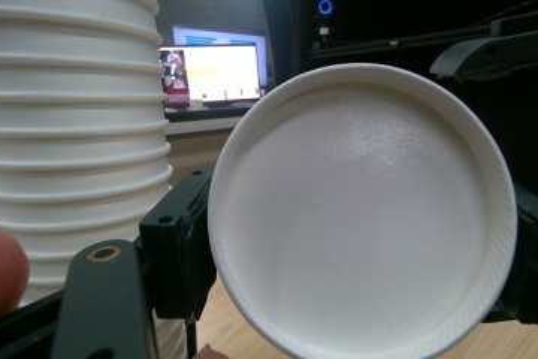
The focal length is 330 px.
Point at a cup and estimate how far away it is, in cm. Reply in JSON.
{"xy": [359, 208], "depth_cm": 8.3}
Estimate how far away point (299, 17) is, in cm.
148.8
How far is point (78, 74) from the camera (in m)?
0.139
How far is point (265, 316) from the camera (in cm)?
7.8
